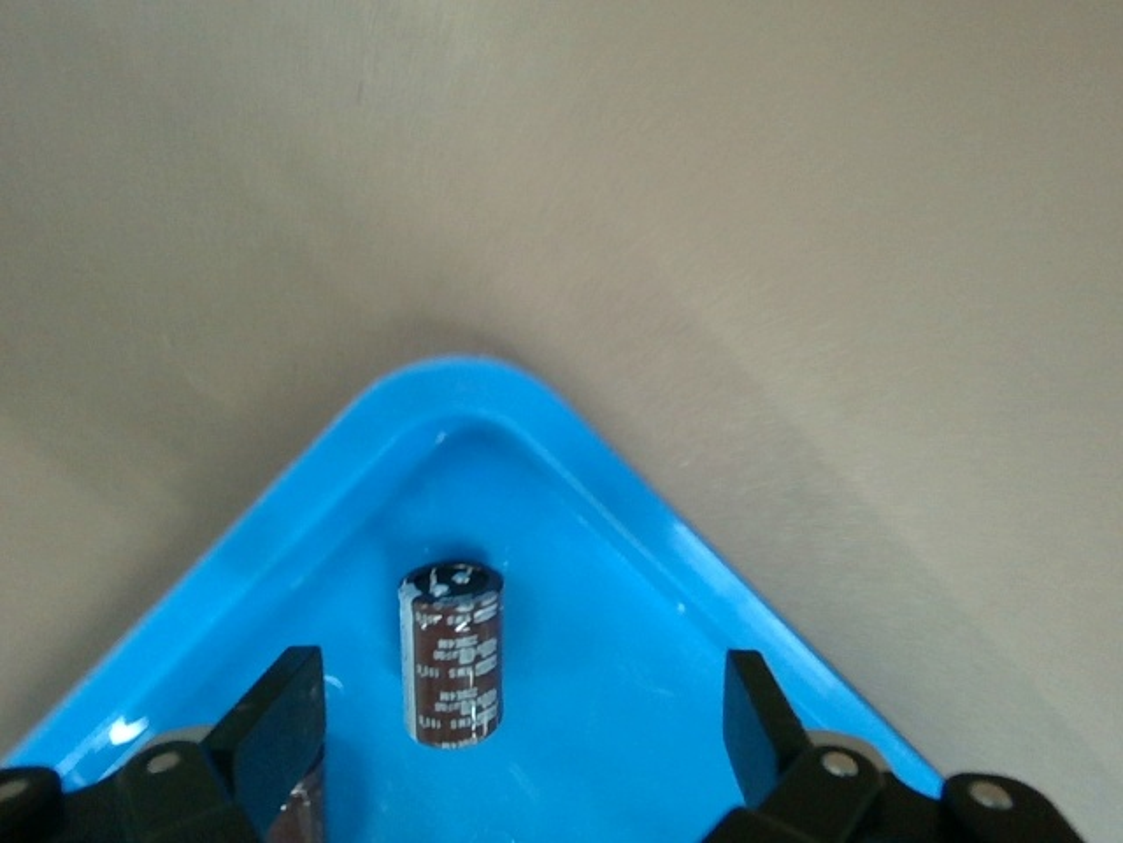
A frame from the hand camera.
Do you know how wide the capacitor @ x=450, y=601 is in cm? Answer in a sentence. A gripper closing on the capacitor @ x=450, y=601 needs an opening of about 2.7 centimeters.
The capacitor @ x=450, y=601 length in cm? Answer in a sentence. The overall length of the capacitor @ x=450, y=601 works out to 4.9 centimeters.
